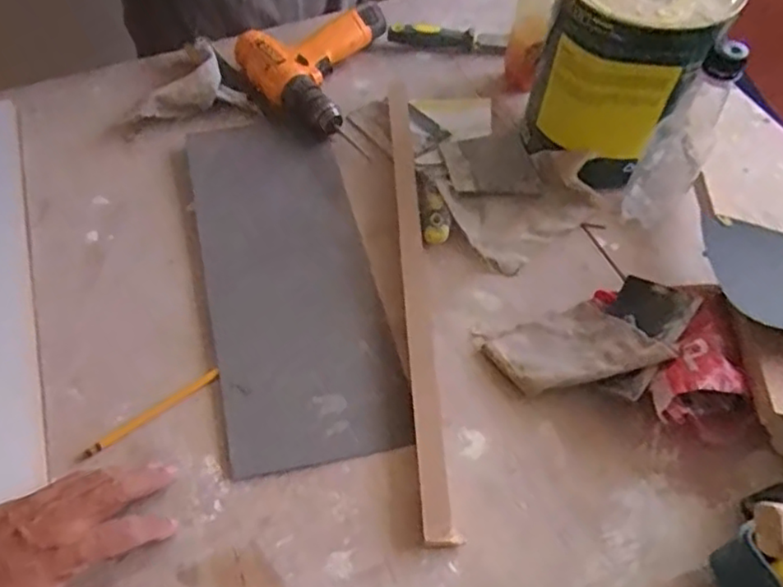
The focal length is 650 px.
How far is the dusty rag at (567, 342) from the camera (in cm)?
58.8
